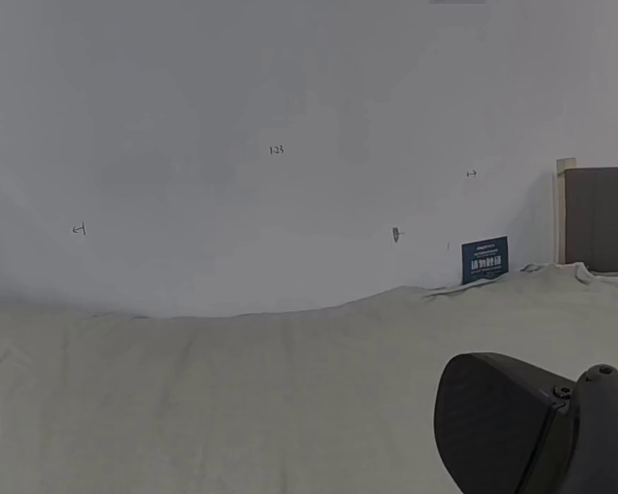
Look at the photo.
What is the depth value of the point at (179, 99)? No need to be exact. 42 inches
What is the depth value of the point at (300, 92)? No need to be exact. 44 inches
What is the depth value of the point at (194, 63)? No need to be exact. 42 inches
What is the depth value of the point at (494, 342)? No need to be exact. 31 inches
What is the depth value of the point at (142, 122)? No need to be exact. 43 inches
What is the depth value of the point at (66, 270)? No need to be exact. 45 inches
